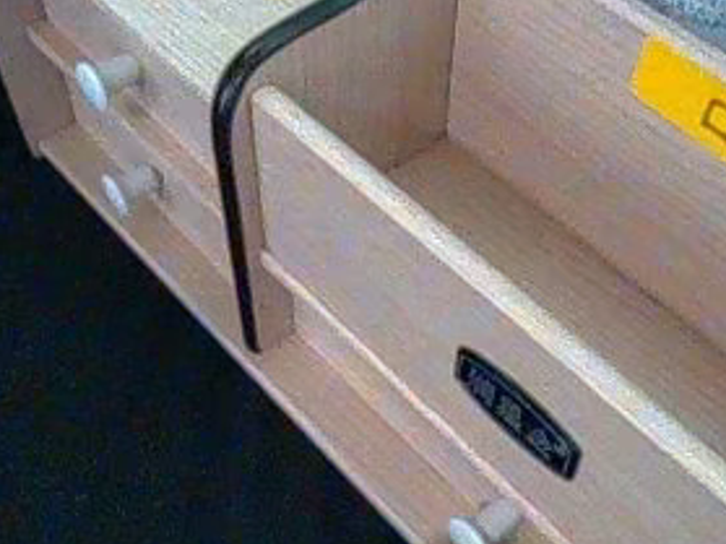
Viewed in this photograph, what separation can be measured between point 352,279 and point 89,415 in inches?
3.60

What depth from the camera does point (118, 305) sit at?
0.931 feet

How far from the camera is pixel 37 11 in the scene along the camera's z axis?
11.25 inches

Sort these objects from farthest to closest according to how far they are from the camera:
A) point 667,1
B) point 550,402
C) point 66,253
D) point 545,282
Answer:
point 66,253, point 545,282, point 667,1, point 550,402

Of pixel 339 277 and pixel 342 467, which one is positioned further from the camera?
pixel 342 467

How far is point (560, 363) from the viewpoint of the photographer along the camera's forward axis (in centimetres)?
16.6

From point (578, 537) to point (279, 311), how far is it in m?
0.101

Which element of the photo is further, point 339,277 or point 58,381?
point 58,381

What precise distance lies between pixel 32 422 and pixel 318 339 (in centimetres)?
7.7

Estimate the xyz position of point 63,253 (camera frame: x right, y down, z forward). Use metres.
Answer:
(-0.087, -0.005, 0.296)

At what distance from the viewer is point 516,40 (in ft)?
0.733

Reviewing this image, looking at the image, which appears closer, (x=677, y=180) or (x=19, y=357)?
(x=677, y=180)

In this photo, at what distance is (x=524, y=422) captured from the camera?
0.183 metres

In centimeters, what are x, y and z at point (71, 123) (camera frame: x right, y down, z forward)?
(-9.0, -4.5, 31.8)

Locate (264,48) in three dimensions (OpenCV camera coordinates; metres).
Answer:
(-0.019, -0.043, 0.205)

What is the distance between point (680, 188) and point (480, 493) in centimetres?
7.6

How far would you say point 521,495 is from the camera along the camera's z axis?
0.650ft

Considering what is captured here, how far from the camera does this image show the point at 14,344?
27.5cm

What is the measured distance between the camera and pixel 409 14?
224mm

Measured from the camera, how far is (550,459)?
182 mm

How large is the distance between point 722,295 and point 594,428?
6.0 cm

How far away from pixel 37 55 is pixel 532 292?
16.0 cm

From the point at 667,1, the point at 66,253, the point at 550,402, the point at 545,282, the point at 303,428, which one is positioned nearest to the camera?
the point at 550,402
